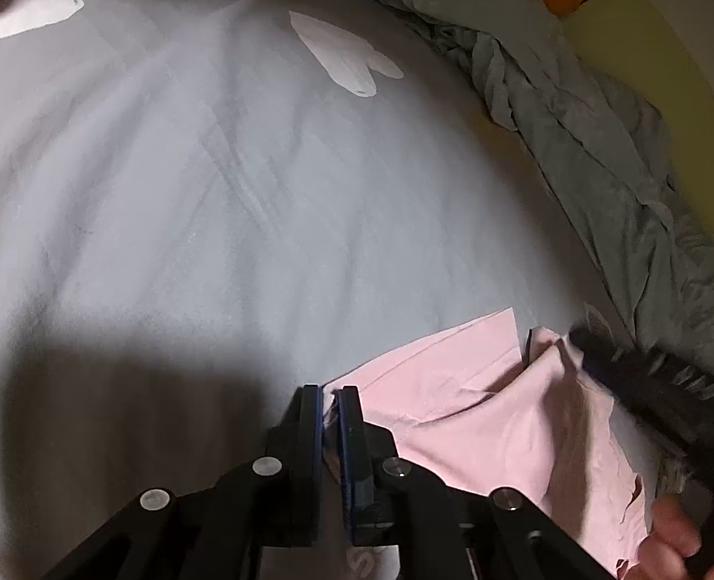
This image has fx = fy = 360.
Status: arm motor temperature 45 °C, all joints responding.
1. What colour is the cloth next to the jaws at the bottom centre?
Light pink
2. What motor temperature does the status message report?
45 °C
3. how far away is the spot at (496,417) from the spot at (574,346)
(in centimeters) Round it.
around 8 centimetres
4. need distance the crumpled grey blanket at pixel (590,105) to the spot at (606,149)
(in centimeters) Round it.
around 8 centimetres
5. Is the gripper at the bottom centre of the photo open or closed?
It is almost fully closed, with its jaws at the edge of a piece of cloth.
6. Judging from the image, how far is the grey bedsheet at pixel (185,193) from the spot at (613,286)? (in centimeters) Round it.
around 60 centimetres
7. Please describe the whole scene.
A black gripper reaches over a grey sheet with white shapes on it, with its jaws at the edge of a light pink cloth. A second black gripper and some fingertips are visible on the right. A crumpled grey blanket lies along the upper right, next to an olive-coloured surface.
